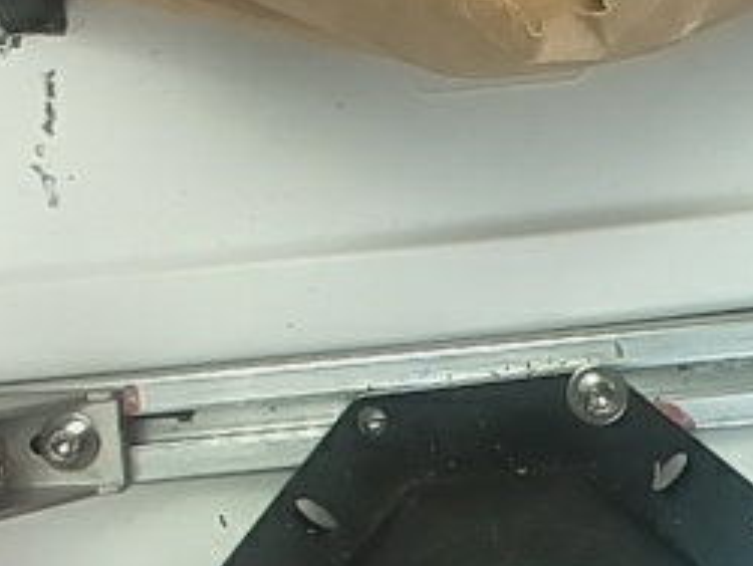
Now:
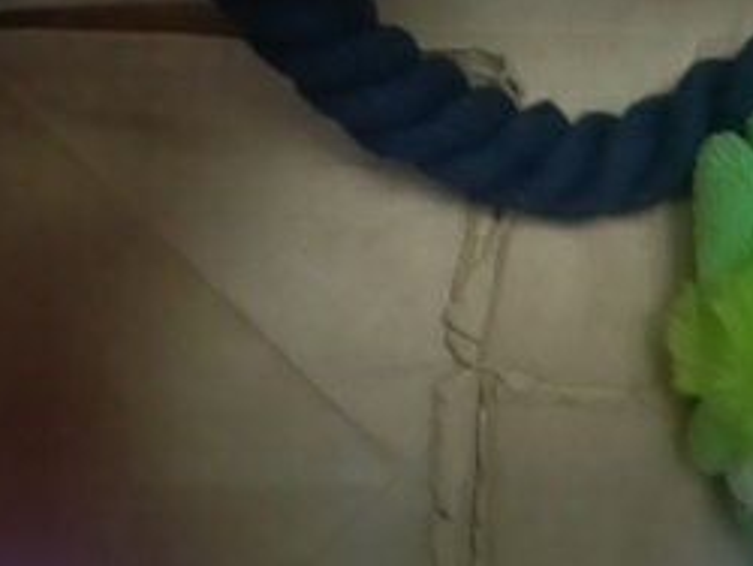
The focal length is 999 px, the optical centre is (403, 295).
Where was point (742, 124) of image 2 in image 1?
out of view
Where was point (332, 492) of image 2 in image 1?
out of view
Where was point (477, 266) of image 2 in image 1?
out of view
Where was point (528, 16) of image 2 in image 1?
out of view
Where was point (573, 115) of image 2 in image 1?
out of view
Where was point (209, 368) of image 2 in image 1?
out of view
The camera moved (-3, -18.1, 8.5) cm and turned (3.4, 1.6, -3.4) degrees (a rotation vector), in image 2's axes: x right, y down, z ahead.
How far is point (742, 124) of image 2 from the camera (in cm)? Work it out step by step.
In image 1: out of view, so can't triangulate
Depth by eye ≈ 15.8 cm
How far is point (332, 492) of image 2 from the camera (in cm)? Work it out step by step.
In image 1: out of view, so can't triangulate
Depth by eye ≈ 17.5 cm
